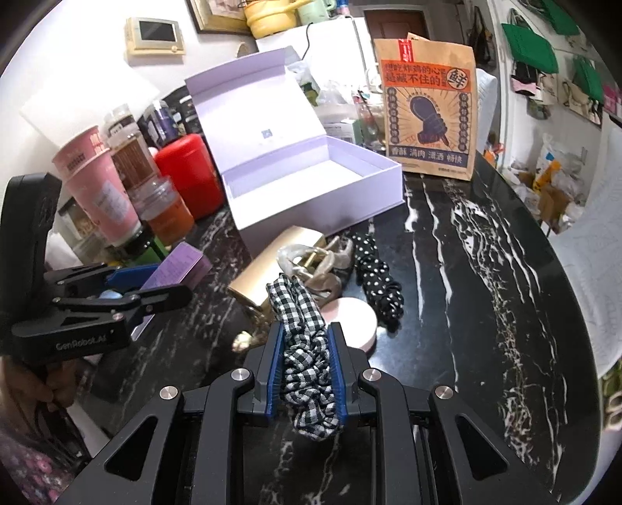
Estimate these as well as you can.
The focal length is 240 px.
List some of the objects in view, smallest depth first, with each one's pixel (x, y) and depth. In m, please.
pink round compact: [358, 321], 0.182 m
black polka dot scrunchie: [383, 293], 0.190 m
brown paper bag: [430, 97], 0.256 m
glass jar: [134, 163], 0.282 m
glass jar: [156, 202], 0.308 m
red plastic container: [187, 160], 0.343 m

